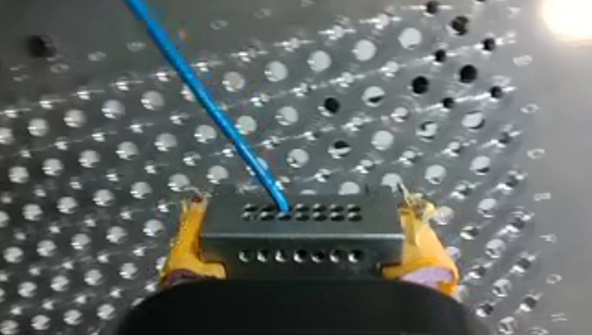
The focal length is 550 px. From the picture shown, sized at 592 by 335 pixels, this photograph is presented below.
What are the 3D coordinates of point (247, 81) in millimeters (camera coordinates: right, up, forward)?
(-22, 39, 256)

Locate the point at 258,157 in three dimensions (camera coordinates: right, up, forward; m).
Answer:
(-0.018, 0.005, 0.264)

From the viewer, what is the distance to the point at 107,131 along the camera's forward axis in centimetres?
26.9

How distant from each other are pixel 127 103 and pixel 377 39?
0.392 ft

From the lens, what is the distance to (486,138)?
26.3 centimetres

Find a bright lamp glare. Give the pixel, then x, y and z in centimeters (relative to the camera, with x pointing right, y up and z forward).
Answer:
(576, 10), at (12.2, 6.8, 24.5)

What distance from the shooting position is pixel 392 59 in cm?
24.8

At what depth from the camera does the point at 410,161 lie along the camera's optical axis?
0.27 meters

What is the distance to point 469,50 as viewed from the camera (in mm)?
247

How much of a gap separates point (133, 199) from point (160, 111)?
0.154 feet

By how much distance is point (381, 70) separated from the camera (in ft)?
0.82

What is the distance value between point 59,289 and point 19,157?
71 mm

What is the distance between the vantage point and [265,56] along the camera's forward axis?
25.2cm

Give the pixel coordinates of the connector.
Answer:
[302,231]

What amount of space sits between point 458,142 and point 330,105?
0.211ft

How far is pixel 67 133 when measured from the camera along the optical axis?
27.2 centimetres
